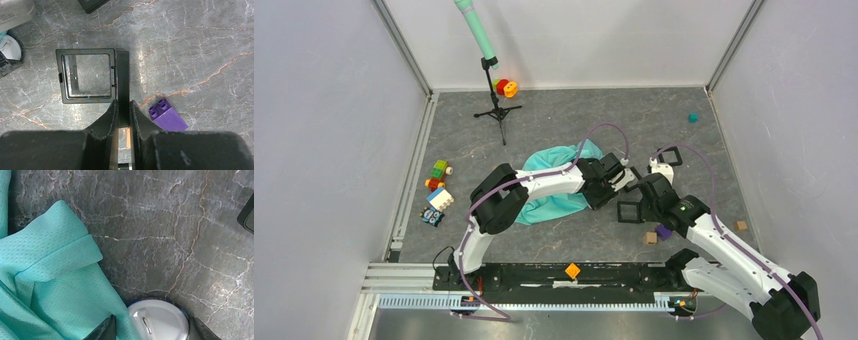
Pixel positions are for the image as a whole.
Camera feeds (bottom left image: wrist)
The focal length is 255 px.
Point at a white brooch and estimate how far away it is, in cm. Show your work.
Position in the image: (159, 327)
Edge pixels: (139, 335), (183, 312)
Span in pixels = √((183 - 139)² + (335 - 312)²) = 50 px
Physical span ≈ 3.0 cm
Depth = focal length × physical span / span in pixels = 255 × 3.0 / 50 = 15.3 cm
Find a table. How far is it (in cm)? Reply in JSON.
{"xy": [185, 219], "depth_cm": 12.4}
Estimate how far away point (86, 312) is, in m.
0.133
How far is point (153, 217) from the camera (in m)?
0.124
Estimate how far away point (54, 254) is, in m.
0.107
